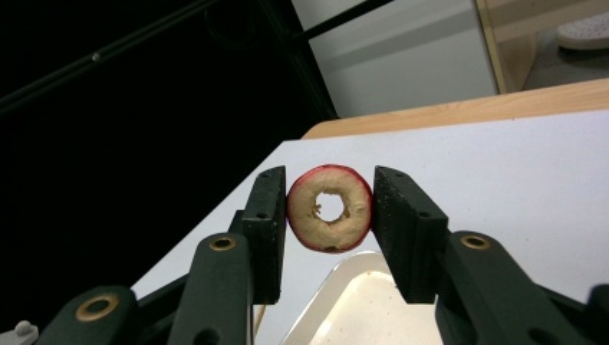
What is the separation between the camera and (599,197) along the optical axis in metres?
0.216

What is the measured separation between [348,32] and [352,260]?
1.561 m

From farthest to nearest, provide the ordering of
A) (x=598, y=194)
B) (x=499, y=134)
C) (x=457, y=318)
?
(x=499, y=134) → (x=598, y=194) → (x=457, y=318)

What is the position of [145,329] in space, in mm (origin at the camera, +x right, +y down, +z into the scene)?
(-30, 30, 58)

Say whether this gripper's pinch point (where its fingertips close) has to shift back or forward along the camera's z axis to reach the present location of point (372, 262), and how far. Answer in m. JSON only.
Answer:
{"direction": "forward", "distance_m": 0.145}

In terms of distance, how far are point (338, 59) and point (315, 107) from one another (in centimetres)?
33.4

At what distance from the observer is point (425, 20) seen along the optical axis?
1.350 m

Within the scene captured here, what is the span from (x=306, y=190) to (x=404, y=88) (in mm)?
1642

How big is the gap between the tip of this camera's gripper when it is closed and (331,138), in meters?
0.427

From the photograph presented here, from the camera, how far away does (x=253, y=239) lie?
0.071 metres

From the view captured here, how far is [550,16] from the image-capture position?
44.43 inches

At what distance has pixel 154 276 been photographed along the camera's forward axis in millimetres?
448

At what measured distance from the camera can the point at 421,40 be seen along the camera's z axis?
1.407 metres

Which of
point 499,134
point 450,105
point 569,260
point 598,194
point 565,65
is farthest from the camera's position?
point 565,65

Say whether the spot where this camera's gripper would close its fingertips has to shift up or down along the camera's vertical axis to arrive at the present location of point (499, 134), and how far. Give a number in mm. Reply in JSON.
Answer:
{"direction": "up", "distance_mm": 46}

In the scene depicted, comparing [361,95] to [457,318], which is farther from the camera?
[361,95]

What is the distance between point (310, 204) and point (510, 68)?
65.98 inches

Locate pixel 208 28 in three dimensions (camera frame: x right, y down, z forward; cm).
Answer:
(-39.4, -59.8, 129.0)

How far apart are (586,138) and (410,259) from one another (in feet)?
0.947

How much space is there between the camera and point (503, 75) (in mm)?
1332

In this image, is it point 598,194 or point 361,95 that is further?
point 361,95

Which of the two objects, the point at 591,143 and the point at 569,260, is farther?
the point at 591,143

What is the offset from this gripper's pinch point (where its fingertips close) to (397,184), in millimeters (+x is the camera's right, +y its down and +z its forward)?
(16, -3, -27)

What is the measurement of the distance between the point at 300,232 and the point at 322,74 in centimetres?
185.5

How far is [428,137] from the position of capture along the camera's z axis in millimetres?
383

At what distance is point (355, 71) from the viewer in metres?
1.695

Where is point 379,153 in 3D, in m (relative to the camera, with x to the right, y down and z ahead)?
(0.100, -0.025, 0.413)
